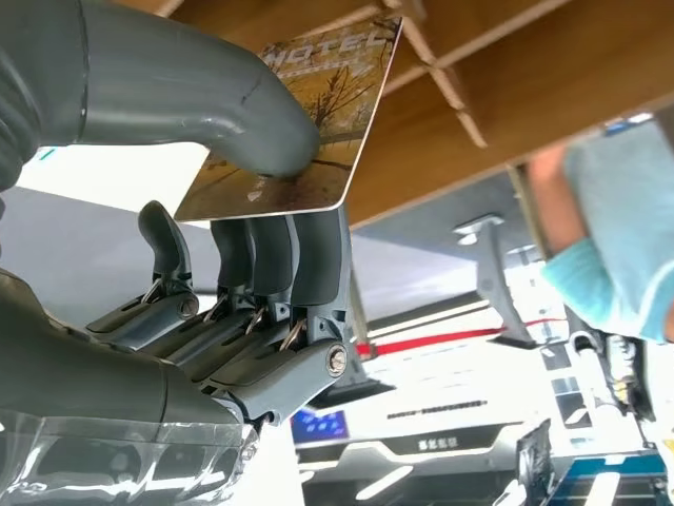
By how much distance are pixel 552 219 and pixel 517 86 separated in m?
0.705

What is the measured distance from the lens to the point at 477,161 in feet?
0.675

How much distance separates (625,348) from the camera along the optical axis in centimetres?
180.6

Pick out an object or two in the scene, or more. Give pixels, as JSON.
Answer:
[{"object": "card", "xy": [351, 103]}]

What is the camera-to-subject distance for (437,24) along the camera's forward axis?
17.4 cm

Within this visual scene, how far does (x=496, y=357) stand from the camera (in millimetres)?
5918

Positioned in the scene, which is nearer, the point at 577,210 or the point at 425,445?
the point at 577,210

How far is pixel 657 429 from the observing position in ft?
5.391

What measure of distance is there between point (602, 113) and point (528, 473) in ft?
14.777

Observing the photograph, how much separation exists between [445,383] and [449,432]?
24.58 inches

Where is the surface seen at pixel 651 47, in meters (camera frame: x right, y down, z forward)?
(0.119, -0.078, 0.179)

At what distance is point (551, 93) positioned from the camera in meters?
0.196

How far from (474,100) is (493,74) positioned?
14 millimetres

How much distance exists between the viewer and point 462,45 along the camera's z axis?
0.549 feet

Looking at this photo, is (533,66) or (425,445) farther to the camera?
(425,445)

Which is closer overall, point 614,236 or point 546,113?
point 546,113

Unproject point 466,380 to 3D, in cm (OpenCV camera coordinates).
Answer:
(167.9, 166.6, 602.6)

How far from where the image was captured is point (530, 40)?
204 millimetres
